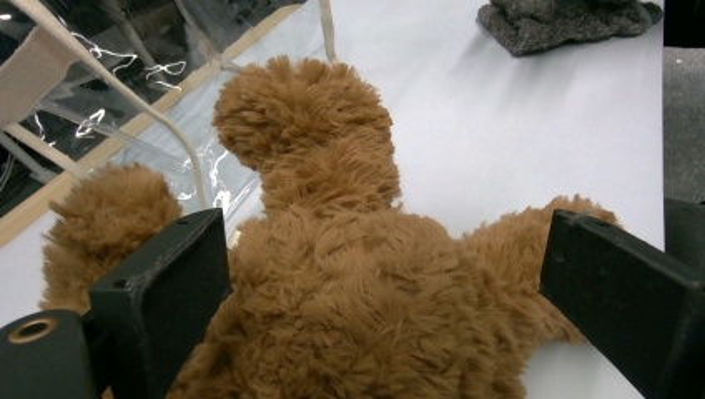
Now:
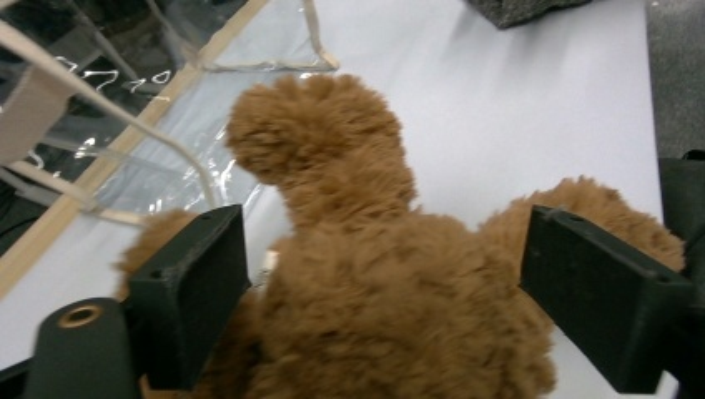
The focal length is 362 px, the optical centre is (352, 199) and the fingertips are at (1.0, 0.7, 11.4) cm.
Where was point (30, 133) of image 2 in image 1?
[28, 95]
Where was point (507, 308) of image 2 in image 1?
[477, 317]
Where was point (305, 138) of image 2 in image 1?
[289, 120]
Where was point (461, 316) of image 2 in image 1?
[421, 315]
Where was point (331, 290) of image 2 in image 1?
[287, 271]
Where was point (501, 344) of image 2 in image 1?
[463, 353]
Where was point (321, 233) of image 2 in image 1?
[289, 215]
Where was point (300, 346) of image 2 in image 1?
[243, 326]
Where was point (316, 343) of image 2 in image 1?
[260, 324]
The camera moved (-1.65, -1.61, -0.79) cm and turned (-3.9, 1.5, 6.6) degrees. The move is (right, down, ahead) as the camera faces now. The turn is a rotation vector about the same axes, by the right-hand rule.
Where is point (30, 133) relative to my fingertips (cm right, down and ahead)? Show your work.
Match in image 1: (28, 95)
Lens distortion: small
Without the rotation = (28, 95) rotated by (3.9, -1.5, -6.6) degrees = (-8, 105)
Shift in x = -8 - 30 = -38 px
Pixels from centre = -8 - 352 = -360 px
Depth = (focal length × move right - pixels from centre × move ahead) / shift = (362 × (-1.65) - (-360) × (-0.79)) / (-38) = (-597.3 - 284.4) / (-38) = -881.7 / (-38) = 23.2 cm
Right of the camera ≈ -20.9 cm
Down from the camera ≈ -4.3 cm
Offset = (right, down, depth) - fingertips = (-20.9, -4.3, 23.2) - (1.0, 0.7, 11.4) = (-21.9, -5.0, 11.8) cm
Would the fingertips close on that exact spot? no
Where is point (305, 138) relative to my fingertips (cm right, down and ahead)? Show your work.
Match in image 1: (289, 120)
Lens distortion: small
Without the rotation = (289, 120) rotated by (3.9, -1.5, -6.6) degrees = (268, 102)
Shift in x = 268 - 305 = -37 px
Pixels from centre = 268 - 352 = -84 px
Depth = (focal length × move right - pixels from centre × move ahead) / shift = (362 × (-1.65) - (-84) × (-0.79)) / (-37) = (-597.3 - 66.36) / (-37) = -663.66 / (-37) = 17.9 cm
Right of the camera = (x - centre x) × depth / focal length = (305 - 352) × 17.9 / 362 = -2.3 cm
Down from the camera = (y - centre y) × depth / focal length = (138 - 199) × 17.9 / 362 = -3.0 cm
Offset = (right, down, depth) - fingertips = (-2.3, -3.0, 17.9) - (1.0, 0.7, 11.4) = (-3.3, -3.7, 6.5) cm
Would the fingertips close on that exact spot? no
